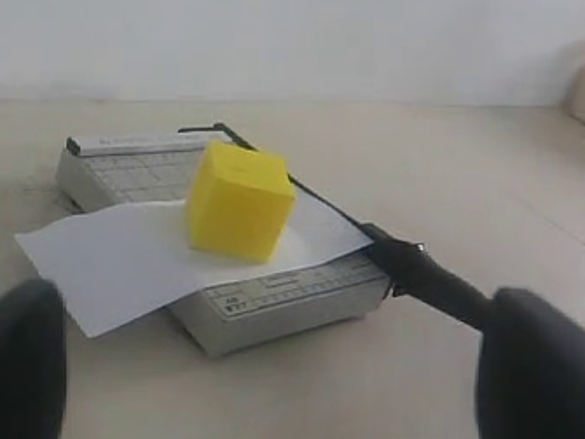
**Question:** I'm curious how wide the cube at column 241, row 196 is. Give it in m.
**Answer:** 0.074 m.

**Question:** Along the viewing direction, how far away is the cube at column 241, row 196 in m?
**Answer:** 0.595 m.

